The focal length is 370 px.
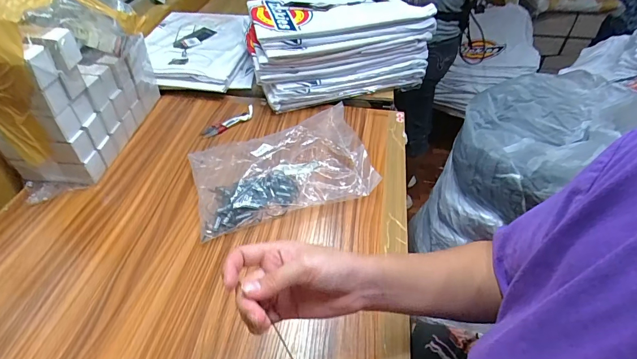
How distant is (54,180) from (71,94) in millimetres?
151

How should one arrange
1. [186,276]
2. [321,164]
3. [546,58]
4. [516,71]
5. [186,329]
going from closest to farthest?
[186,329] → [186,276] → [321,164] → [516,71] → [546,58]

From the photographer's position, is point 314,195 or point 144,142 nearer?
point 314,195

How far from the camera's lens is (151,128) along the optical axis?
0.71m

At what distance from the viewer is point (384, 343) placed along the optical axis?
16.41 inches

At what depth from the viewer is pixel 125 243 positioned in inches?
20.39

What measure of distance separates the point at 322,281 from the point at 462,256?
0.597ft

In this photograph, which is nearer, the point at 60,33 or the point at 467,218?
the point at 60,33

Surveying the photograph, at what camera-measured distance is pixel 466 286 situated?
14.74 inches

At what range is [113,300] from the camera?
45.5cm

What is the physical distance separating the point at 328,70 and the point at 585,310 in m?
0.62

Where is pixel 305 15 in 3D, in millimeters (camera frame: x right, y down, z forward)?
(-27, -344, 773)

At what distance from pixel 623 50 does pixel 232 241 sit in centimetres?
158.7

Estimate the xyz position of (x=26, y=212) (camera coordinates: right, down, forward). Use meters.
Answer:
(-0.440, 0.049, 0.555)

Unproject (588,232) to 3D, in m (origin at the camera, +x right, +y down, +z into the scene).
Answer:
(0.173, 0.034, 0.236)

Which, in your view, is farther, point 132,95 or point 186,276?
point 132,95

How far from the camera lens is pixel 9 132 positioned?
53.1cm

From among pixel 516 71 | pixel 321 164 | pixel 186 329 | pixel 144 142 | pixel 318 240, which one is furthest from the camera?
pixel 516 71

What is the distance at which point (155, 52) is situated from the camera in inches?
33.62

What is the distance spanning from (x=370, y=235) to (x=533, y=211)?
9.21 inches

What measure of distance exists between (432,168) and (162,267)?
1.74 m

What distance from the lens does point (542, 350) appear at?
0.780 ft

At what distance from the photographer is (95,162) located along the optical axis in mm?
597
